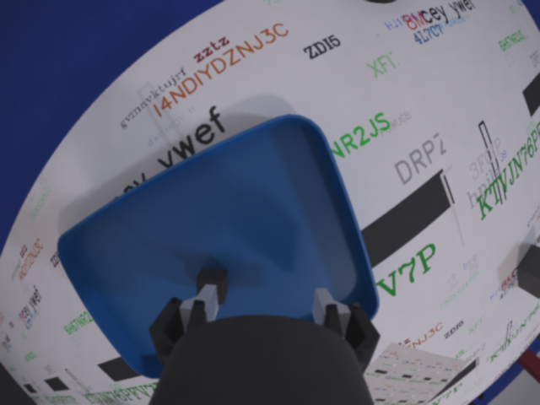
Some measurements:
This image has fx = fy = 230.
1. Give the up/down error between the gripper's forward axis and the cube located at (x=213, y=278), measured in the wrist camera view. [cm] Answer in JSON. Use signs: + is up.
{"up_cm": 0.9}
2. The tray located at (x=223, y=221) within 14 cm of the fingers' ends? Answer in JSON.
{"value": true}
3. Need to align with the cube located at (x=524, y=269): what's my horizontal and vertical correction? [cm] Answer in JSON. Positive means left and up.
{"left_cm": -34.5, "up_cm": -2.8}
